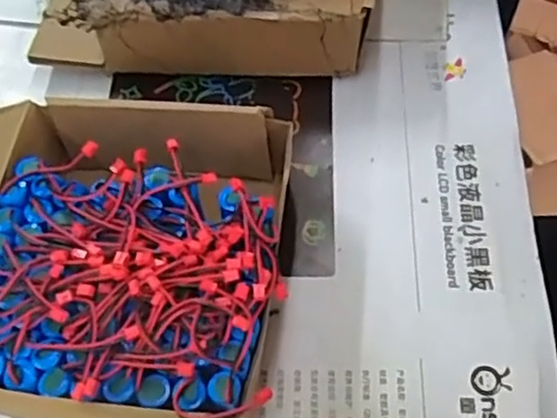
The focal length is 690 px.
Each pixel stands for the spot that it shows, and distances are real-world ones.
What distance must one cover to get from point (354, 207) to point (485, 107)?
104 millimetres

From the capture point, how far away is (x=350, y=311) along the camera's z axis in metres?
0.36

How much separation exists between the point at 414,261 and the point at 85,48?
248mm

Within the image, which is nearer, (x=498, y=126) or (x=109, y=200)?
(x=109, y=200)

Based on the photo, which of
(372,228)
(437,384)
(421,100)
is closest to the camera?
(437,384)

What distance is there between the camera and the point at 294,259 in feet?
1.25

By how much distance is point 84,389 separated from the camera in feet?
0.94

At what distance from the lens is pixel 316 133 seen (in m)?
0.42

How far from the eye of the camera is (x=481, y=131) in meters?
0.41

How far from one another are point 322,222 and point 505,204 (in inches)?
3.98

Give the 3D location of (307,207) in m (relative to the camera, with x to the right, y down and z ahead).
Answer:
(0.017, -0.001, 0.395)

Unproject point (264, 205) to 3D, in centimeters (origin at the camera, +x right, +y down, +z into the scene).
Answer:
(-0.7, -0.1, 32.5)

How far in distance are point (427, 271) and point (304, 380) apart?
0.09 metres

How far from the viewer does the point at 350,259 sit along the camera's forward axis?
1.234 feet

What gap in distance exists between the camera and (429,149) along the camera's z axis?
0.40 m

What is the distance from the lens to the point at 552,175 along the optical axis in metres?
0.80

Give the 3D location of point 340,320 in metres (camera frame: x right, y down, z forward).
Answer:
(0.032, 0.058, 0.358)

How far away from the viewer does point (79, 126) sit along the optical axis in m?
0.39

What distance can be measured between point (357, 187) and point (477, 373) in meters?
0.12

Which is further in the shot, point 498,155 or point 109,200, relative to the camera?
point 498,155

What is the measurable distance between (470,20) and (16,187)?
30.0 centimetres

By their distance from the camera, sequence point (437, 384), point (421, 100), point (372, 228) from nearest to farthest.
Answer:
1. point (437, 384)
2. point (372, 228)
3. point (421, 100)

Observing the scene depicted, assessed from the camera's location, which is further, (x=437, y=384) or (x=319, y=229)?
(x=319, y=229)
